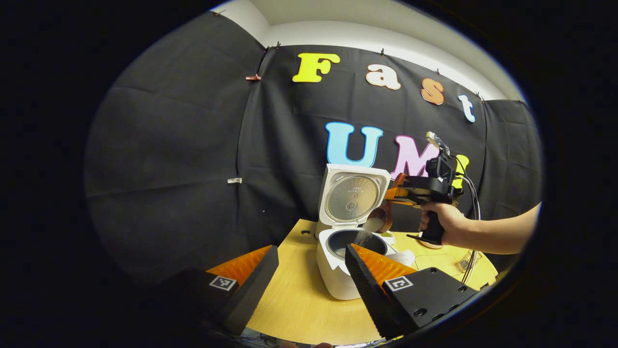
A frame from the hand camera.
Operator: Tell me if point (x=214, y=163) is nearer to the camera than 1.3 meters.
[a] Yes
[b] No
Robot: [a] Yes
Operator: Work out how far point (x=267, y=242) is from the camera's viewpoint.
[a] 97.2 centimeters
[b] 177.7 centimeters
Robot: [a] 97.2 centimeters
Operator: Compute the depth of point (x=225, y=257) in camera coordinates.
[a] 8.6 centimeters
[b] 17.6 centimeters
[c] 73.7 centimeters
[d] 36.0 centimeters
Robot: [c] 73.7 centimeters
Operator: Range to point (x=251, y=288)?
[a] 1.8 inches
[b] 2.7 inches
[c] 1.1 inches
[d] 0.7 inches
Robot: [b] 2.7 inches
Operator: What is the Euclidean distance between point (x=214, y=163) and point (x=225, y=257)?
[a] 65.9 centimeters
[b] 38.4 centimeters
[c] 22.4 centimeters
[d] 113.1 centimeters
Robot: [a] 65.9 centimeters
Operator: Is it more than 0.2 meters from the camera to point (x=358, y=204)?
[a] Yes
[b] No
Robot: [a] Yes
